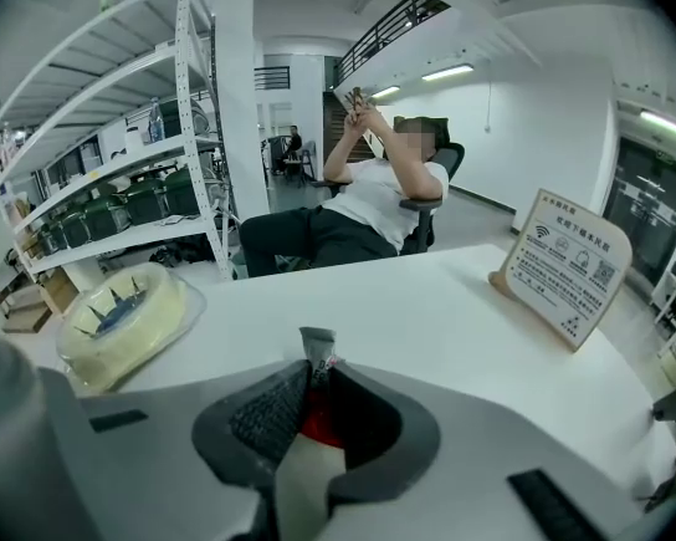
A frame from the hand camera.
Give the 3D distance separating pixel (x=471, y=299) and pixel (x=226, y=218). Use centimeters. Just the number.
128.8

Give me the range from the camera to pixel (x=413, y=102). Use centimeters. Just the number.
358.5

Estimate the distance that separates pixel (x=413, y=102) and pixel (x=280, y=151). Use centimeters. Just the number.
366.3

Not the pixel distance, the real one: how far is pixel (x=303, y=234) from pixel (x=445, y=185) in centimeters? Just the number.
63.7

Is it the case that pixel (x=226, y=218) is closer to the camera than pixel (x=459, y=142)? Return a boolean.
true

